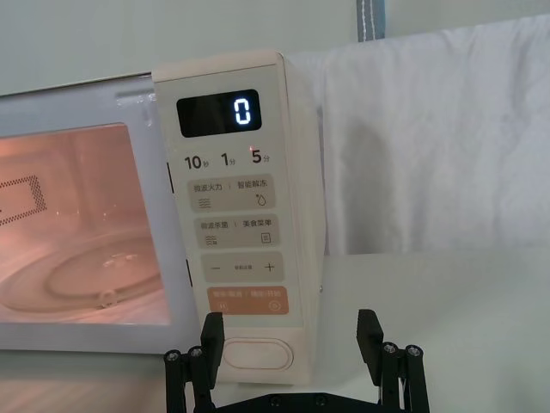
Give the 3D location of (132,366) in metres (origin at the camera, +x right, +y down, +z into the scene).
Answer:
(-0.134, 0.149, 0.318)

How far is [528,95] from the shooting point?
0.476 m

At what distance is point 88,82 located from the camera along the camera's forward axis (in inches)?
8.64

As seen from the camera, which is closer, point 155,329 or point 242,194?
point 242,194

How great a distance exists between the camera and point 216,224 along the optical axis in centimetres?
22.9

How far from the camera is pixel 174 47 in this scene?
70.8 centimetres

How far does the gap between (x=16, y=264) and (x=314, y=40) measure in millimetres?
615

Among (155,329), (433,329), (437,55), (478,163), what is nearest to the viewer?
(155,329)

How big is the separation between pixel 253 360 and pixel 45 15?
0.868 m

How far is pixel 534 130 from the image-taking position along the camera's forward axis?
1.600 ft

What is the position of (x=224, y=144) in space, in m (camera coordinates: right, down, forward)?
(-0.031, -0.040, 0.212)

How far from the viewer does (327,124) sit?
531mm

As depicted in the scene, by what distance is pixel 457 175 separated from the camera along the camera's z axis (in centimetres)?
52.4

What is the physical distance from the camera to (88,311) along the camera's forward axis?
0.313m

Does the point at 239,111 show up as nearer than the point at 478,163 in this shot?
Yes

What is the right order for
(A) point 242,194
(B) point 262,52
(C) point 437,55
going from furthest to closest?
(C) point 437,55
(A) point 242,194
(B) point 262,52

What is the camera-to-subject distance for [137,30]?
710 millimetres

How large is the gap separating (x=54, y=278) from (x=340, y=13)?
643mm

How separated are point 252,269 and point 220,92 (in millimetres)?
117

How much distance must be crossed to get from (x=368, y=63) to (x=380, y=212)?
232 mm

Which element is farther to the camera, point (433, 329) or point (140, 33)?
point (140, 33)

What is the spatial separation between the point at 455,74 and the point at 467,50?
1.33 inches

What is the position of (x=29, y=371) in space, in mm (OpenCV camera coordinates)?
(-237, 157, 324)
